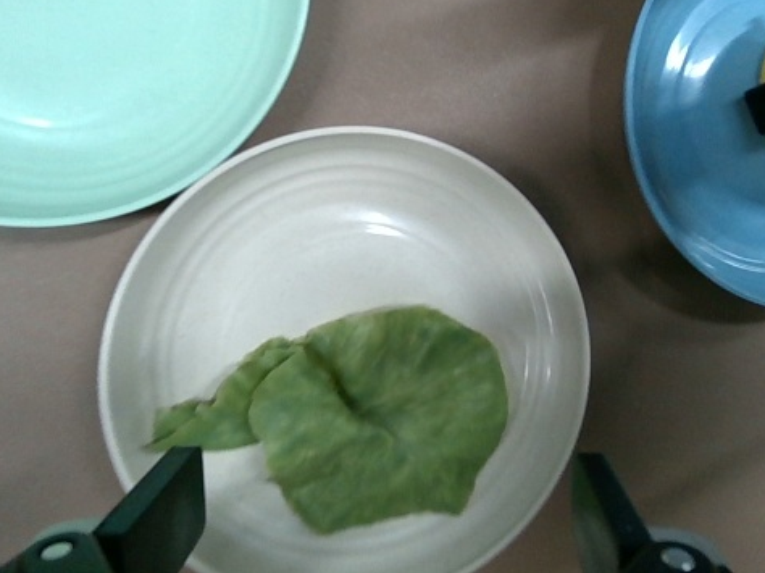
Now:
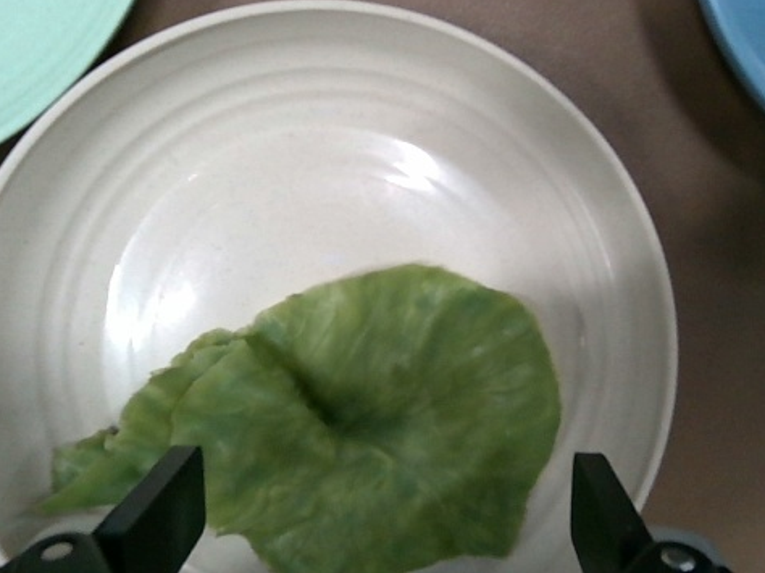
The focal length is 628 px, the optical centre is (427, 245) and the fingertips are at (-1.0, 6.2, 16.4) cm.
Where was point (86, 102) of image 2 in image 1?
[221, 178]
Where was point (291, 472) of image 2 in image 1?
[326, 440]
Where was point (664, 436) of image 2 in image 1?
[573, 439]
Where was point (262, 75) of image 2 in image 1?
[334, 167]
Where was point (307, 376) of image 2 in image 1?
[340, 376]
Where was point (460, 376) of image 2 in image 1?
[444, 386]
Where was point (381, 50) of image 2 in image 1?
[417, 161]
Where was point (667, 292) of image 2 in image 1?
[585, 343]
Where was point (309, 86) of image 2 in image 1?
[364, 176]
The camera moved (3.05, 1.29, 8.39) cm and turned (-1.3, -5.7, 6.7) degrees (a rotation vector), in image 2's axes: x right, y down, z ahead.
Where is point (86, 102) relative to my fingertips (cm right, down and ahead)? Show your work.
Same point in image 1: (221, 178)
Lens distortion: small
With the camera's turn undone = (221, 178) rotated by (1.3, 5.7, -6.7) degrees = (281, 186)
Shift in x = 281 - 86 = 195 px
Pixels from centre = 281 - 427 = -146 px
Depth = (focal length * move right - pixels from centre * move ahead) / shift = (628 * 3.05 - (-146) * 8.39) / 195 = (1915.4 - (-1224.94)) / 195 = 3140.34 / 195 = 16.1 cm
Right of the camera: about -8.9 cm
Down from the camera: about -3.7 cm
From the fingertips = (right, down, depth) - fingertips = (-8.9, -3.7, 16.1) - (-1.0, 6.2, 16.4) = (-7.9, -9.9, -0.3) cm
If I closed now, would that point be between the fingertips? no
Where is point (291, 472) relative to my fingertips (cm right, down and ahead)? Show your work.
Same point in image 1: (326, 440)
Lens distortion: small
With the camera's turn undone = (326, 440) rotated by (1.3, 5.7, -6.7) degrees = (412, 429)
Shift in x = 412 - 291 = 121 px
Pixels from centre = 412 - 427 = -15 px
Depth = (focal length * move right - pixels from centre * move ahead) / shift = (628 * 3.05 - (-15) * 8.39) / 121 = (1915.4 - (-125.85)) / 121 = 2041.25 / 121 = 16.9 cm
Right of the camera = (x - centre x) * depth / focal length = (291 - 427) * 16.9 / 628 = -3.7 cm
Down from the camera = (y - centre y) * depth / focal length = (472 - 245) * 16.9 / 628 = 6.1 cm
From the fingertips = (right, down, depth) - fingertips = (-3.7, 6.1, 16.9) - (-1.0, 6.2, 16.4) = (-2.7, -0.1, 0.5) cm
If I closed now, would that point be between the fingertips? maybe
